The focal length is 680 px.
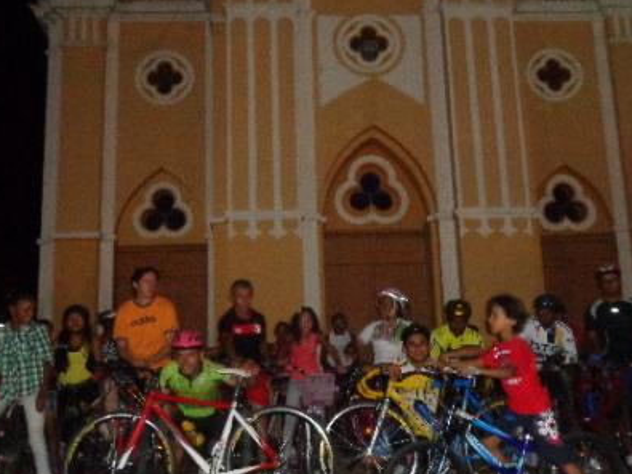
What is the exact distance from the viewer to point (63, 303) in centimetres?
1270

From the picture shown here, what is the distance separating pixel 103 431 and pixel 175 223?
845 cm

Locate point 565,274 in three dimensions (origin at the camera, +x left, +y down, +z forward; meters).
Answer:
(-4.99, 0.76, 13.66)

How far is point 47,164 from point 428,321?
26.3ft

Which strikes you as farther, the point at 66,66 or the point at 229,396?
the point at 66,66

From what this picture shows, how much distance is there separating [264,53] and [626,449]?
917cm

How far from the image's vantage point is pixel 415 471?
4.96 metres

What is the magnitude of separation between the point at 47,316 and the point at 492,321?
32.3 ft

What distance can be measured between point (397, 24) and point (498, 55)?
6.73ft

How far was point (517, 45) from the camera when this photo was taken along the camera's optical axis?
14.5 meters

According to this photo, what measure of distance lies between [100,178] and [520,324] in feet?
33.4

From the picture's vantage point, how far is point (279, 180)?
12.4 meters

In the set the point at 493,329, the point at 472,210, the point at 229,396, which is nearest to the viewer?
the point at 493,329

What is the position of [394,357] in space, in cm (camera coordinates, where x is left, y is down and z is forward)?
(-78, 121, 679)

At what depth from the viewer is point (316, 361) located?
706cm

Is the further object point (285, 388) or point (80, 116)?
point (80, 116)

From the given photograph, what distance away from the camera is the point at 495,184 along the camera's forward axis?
1271 cm

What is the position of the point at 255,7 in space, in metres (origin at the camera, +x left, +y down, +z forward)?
(1.15, -4.32, 12.90)

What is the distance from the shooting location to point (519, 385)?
5046 mm

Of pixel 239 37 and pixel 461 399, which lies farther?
pixel 239 37

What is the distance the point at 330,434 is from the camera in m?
5.79

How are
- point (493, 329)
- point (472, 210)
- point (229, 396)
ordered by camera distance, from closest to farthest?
point (493, 329) < point (229, 396) < point (472, 210)

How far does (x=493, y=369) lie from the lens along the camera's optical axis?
16.5ft
